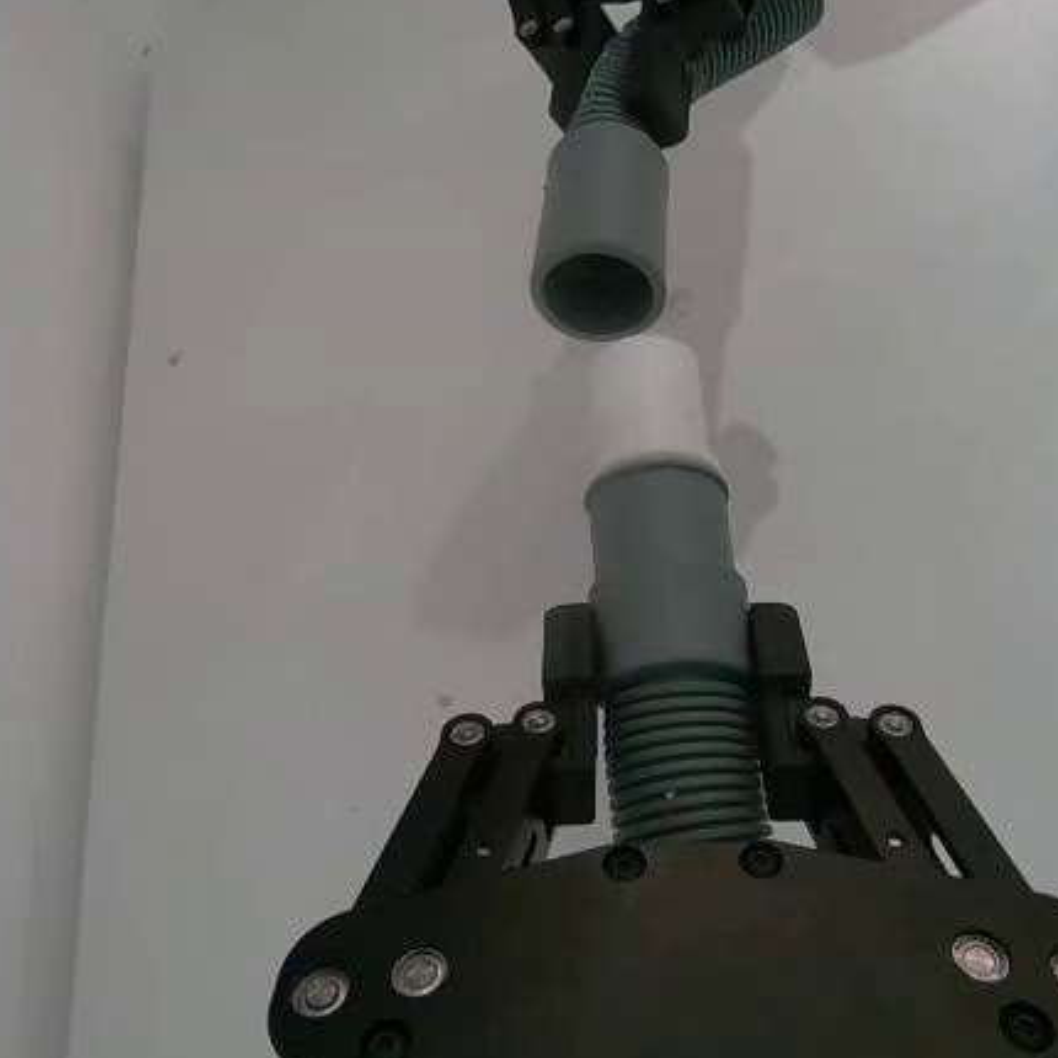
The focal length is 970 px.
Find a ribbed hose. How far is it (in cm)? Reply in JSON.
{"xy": [680, 734], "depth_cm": 14.6}
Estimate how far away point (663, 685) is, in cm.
15.0
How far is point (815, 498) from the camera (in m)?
0.358
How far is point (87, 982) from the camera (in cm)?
33.4
